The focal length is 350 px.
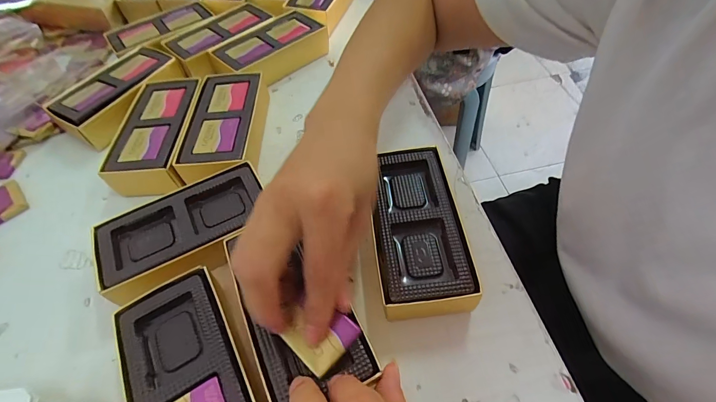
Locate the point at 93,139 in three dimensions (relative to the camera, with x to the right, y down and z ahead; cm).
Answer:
(-23.9, -5.5, 31.1)

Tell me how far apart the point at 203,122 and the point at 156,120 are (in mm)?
43

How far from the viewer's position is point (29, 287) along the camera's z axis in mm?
245

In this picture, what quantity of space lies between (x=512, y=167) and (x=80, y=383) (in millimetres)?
1260

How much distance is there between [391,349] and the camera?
0.688 ft

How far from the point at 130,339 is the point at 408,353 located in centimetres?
15.8

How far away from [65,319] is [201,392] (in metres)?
0.132

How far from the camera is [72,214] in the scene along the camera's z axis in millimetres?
285

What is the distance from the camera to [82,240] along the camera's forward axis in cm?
26.7

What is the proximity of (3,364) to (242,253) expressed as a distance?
0.194 metres

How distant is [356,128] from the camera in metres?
0.209

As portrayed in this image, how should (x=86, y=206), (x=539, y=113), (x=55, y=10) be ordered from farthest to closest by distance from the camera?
(x=539, y=113)
(x=55, y=10)
(x=86, y=206)

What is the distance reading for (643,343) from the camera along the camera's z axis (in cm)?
24.7

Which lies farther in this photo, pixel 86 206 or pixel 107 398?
pixel 86 206

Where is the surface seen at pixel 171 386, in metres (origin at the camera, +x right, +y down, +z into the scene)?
(-0.095, 0.095, 0.177)

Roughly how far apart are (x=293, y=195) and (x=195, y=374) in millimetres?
108

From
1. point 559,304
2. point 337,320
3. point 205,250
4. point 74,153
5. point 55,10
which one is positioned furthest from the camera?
point 55,10

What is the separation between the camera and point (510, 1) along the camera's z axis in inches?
10.41

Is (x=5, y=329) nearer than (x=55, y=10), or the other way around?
(x=5, y=329)

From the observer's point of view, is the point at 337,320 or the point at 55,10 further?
the point at 55,10

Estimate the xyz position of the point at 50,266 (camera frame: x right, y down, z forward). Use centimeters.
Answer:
(-22.7, 4.9, 25.4)

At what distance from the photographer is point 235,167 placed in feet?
0.853

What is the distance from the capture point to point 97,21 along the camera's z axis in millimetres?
449
